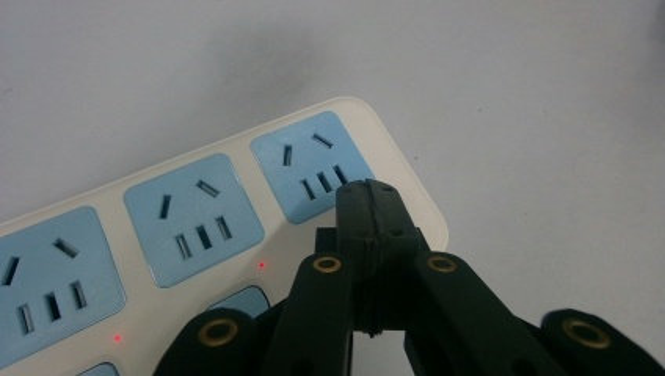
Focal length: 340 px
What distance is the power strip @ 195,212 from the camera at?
Around 10.5 centimeters.

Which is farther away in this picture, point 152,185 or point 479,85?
Point 479,85.

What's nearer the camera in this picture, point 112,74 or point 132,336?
Point 132,336.

